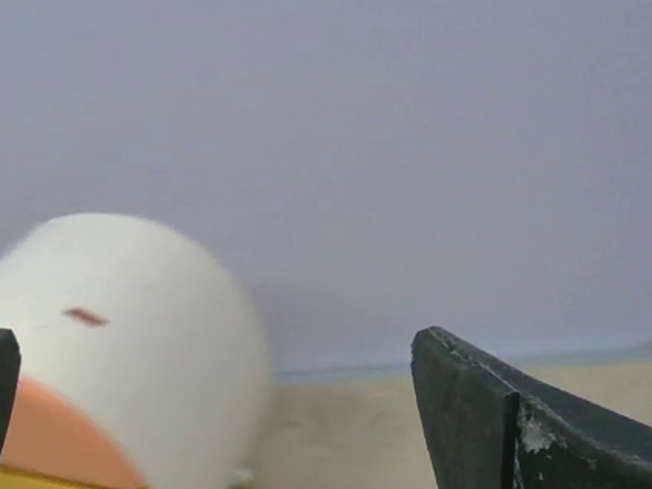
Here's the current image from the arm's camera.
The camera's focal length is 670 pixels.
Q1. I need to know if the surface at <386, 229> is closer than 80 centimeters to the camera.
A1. Yes

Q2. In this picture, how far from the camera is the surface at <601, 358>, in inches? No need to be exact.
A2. 25 inches

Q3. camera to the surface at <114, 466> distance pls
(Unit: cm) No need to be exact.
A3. 33 centimeters

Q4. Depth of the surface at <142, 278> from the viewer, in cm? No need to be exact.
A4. 41 centimeters

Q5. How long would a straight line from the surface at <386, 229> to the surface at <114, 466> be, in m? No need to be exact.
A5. 0.33 meters

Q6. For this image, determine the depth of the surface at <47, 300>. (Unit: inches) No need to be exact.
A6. 15 inches

